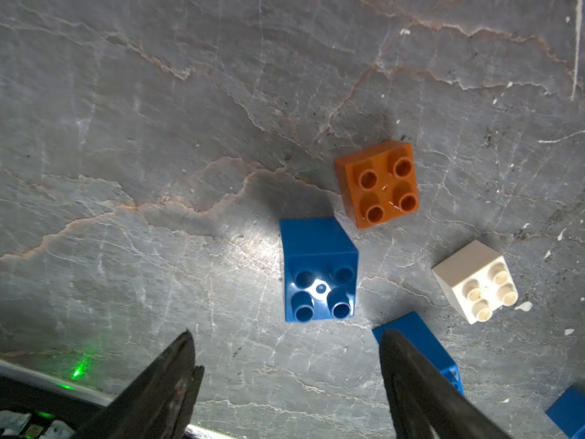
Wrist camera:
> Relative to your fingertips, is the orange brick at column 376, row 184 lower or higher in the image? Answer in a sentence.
The orange brick at column 376, row 184 is higher in the image.
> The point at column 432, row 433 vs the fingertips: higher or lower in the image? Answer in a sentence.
The point at column 432, row 433 is lower in the image.
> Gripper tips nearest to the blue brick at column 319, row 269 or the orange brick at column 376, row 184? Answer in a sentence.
Between the blue brick at column 319, row 269 and the orange brick at column 376, row 184, the closer to the fingers is the blue brick.
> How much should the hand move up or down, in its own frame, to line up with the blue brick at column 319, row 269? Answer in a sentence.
For the arm to point straight at the blue brick at column 319, row 269, its up/down shift in the gripper frame is 22 mm up.
